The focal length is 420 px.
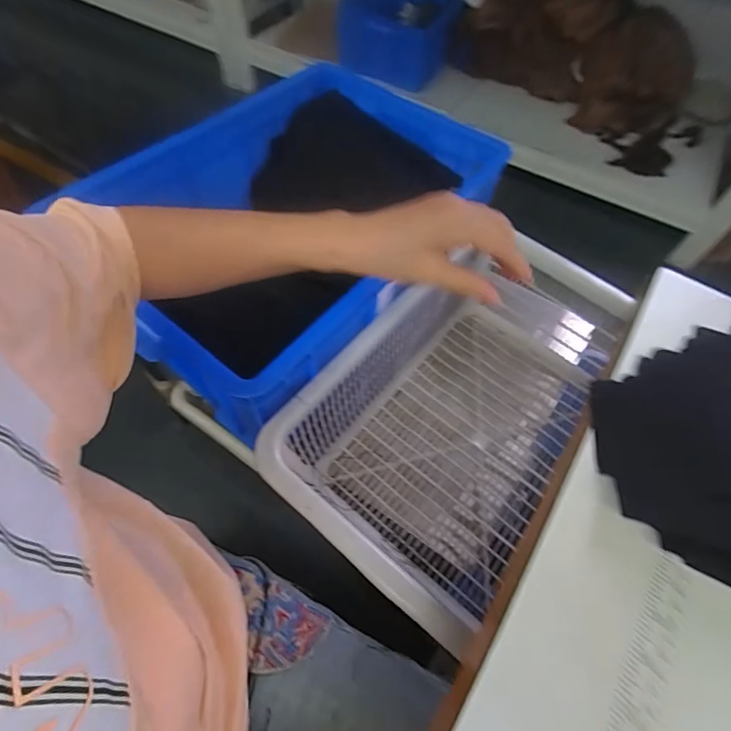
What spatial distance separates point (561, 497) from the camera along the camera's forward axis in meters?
0.286

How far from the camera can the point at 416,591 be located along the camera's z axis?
362mm

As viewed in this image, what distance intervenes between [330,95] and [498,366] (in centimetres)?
49.5

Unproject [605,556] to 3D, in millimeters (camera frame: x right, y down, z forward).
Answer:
(153, 122, 269)

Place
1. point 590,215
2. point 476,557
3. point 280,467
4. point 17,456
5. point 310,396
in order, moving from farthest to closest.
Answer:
point 590,215 → point 476,557 → point 310,396 → point 280,467 → point 17,456

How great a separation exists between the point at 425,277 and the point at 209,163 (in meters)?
0.398

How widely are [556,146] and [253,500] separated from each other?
1.426 m

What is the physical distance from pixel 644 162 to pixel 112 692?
1886mm

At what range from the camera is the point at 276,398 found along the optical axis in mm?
414

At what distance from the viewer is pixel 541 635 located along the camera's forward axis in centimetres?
24.5

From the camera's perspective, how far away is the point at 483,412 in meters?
0.588

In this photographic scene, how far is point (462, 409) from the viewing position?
58.6 centimetres

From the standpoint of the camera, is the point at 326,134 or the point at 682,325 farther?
the point at 326,134

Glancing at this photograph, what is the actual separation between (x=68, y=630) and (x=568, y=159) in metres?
1.653

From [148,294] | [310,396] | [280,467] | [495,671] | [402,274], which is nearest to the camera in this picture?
[495,671]

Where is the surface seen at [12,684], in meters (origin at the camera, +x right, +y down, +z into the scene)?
(-0.124, 0.112, 0.148)

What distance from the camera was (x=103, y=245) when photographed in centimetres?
28.9

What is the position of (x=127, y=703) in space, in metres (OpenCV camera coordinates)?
(-0.110, 0.156, 0.194)

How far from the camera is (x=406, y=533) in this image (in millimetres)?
502

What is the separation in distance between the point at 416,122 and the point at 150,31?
6.664ft

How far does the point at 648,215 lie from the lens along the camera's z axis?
4.779 ft

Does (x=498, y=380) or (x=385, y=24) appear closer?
(x=498, y=380)

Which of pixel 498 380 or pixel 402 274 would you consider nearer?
pixel 402 274
